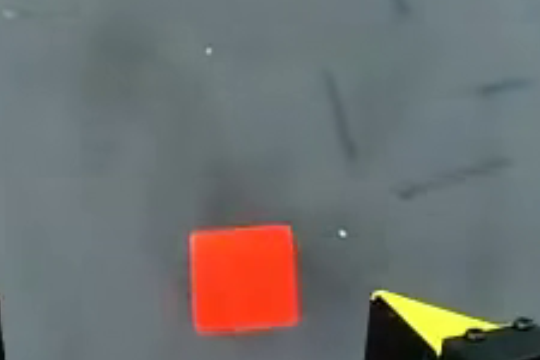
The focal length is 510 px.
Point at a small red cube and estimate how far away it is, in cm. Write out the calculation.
Location: (243, 272)
Edges: (193, 283), (296, 276)
Size in pixels = √((296 − 193)² + (283 − 276)²) = 103 px
True size ≈ 3.0 cm
Depth = focal length × true size ÷ size in pixels = 510 × 3.0 ÷ 103 = 14.9 cm
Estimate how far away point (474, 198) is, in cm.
18.0
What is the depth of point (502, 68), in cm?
20.2
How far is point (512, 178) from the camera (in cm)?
18.3
